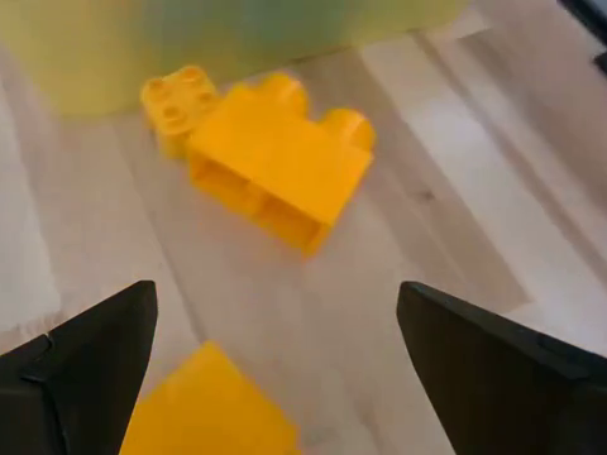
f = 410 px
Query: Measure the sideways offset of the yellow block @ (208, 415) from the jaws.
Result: It's 2.1 centimeters to the left.
